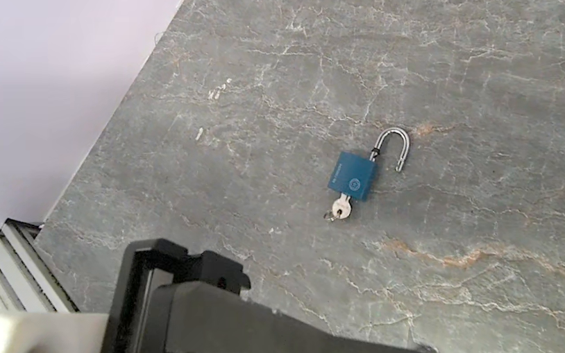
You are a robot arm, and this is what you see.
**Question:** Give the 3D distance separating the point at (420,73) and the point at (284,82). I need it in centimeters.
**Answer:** 15.9 centimeters

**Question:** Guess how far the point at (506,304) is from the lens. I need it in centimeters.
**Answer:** 33.5 centimeters

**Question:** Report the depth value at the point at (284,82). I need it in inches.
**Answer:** 20.4 inches

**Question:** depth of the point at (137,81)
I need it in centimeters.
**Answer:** 66.4 centimeters

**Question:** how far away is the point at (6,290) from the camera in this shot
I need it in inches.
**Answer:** 26.3 inches

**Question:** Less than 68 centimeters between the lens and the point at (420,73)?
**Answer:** yes

